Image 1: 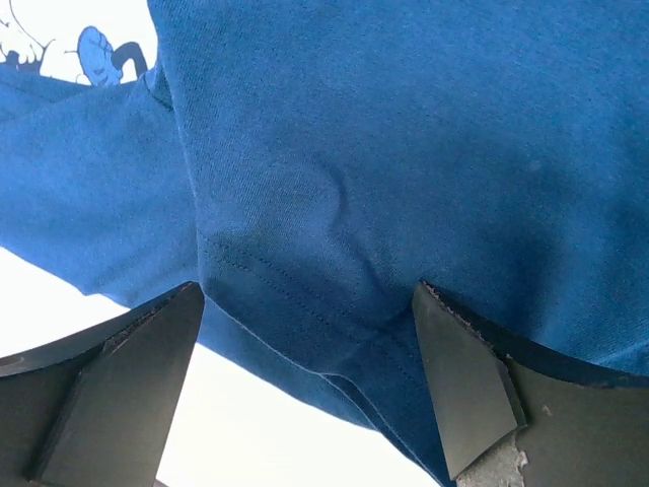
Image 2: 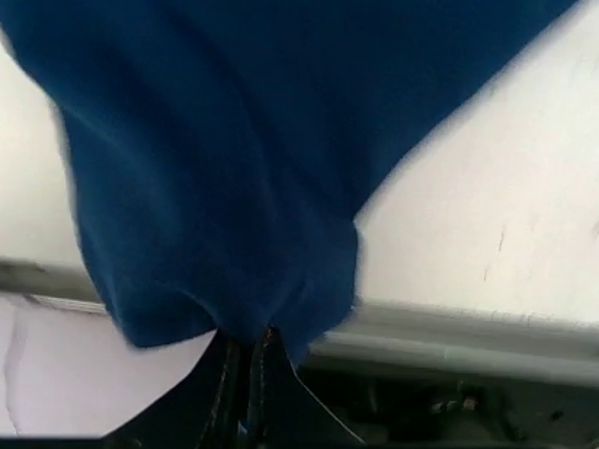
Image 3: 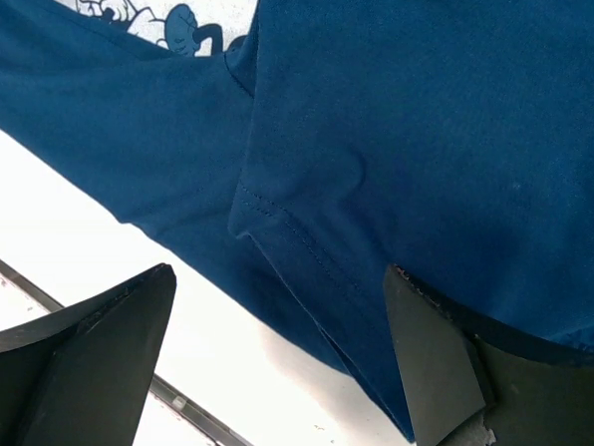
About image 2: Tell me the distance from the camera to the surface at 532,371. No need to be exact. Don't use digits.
Ten inches.
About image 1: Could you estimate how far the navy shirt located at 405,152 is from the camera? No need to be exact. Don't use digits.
Five inches.
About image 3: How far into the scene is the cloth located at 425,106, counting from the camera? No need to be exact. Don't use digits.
Six inches.
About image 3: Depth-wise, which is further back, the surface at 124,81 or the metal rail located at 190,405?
The metal rail located at 190,405.
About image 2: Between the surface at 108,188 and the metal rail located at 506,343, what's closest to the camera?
The surface at 108,188.
